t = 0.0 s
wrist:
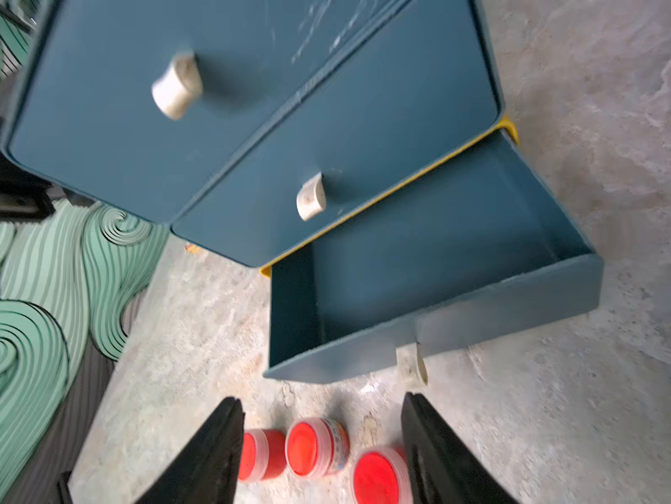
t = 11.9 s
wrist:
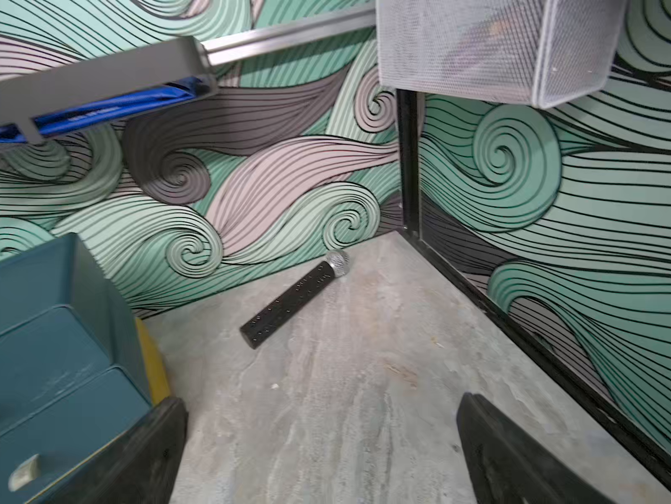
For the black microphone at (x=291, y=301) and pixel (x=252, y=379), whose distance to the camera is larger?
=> the black microphone at (x=291, y=301)
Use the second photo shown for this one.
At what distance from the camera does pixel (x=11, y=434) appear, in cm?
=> 21.4cm
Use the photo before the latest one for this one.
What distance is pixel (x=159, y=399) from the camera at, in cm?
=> 38.9cm
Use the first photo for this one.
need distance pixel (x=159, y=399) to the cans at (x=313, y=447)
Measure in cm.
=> 32.7cm
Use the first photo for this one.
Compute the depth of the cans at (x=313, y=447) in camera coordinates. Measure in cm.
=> 18.2cm
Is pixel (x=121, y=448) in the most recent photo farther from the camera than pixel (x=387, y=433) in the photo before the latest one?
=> no
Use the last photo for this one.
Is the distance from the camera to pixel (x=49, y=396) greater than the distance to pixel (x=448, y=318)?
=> no
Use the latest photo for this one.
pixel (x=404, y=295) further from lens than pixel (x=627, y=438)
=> yes
